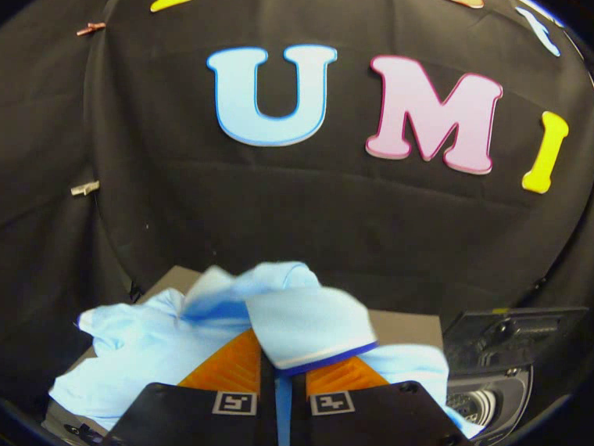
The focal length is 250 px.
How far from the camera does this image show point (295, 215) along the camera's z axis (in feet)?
2.310

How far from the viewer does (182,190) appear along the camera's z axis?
0.698 metres

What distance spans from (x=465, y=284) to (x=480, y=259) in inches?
4.96

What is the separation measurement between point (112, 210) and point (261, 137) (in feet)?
1.868

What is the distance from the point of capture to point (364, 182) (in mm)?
631

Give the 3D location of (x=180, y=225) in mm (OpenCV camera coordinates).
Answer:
(-382, 12, 770)

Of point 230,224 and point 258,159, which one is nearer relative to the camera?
point 258,159

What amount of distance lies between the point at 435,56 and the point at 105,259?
1267mm

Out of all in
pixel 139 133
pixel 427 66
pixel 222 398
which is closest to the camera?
pixel 222 398

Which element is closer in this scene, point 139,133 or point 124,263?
point 139,133

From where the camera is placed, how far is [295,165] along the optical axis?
0.630 metres

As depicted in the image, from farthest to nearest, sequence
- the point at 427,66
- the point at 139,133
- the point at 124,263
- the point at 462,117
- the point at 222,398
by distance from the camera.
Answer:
the point at 124,263
the point at 139,133
the point at 462,117
the point at 427,66
the point at 222,398

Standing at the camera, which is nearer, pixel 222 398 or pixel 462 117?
pixel 222 398

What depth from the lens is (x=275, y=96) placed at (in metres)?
0.535

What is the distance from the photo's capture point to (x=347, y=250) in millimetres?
741

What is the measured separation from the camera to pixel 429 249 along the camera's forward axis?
694mm

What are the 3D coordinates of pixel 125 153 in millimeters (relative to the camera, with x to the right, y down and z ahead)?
(-529, -245, 618)

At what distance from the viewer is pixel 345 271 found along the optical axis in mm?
781

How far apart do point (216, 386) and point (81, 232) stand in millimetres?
838

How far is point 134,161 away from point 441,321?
4.309ft

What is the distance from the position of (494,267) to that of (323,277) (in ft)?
2.081

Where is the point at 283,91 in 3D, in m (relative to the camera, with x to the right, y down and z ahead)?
(-0.030, -0.360, 0.528)

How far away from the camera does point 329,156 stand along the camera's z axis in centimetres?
61.0
